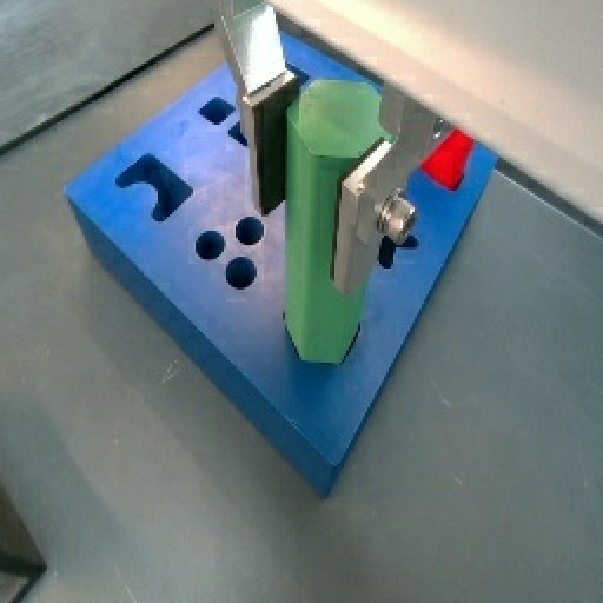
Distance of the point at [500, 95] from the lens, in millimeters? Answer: That's 63 millimeters.
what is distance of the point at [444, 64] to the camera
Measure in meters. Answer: It's about 0.068 meters away.
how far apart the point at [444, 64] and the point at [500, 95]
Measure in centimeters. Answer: I get 1.1 centimeters.
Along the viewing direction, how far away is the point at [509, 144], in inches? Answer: It's roughly 2.5 inches from the lens.
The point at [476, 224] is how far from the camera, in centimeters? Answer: About 31.8 centimeters.
